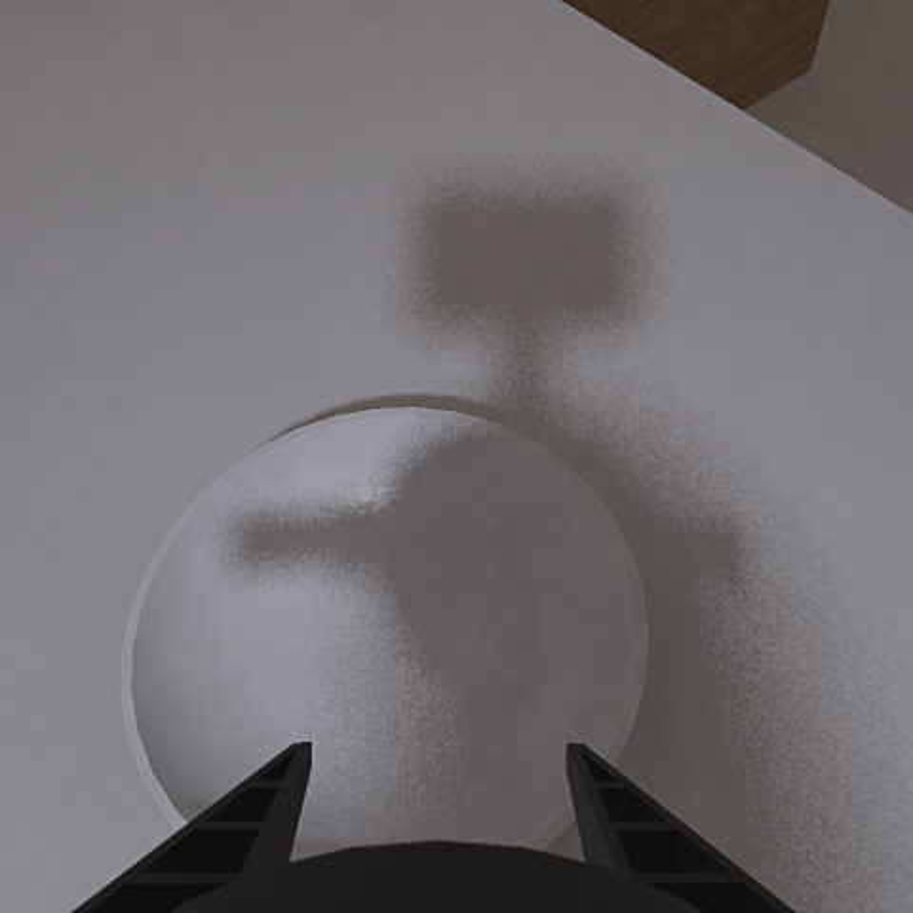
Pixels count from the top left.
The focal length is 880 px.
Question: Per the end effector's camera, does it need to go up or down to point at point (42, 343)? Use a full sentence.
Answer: The gripper, to aim squarely at point (42, 343), must move in the image up.

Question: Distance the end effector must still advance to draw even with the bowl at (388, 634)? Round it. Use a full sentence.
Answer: In the gripper's forward direction, the gap from the tips to the bowl measures 6 inches.

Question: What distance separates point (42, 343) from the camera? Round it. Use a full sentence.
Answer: The depth of point (42, 343) is 14 inches.

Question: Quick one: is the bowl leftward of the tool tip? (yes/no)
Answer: yes

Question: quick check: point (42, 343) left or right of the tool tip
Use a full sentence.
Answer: Relative to the gripper, point (42, 343) is on the left.

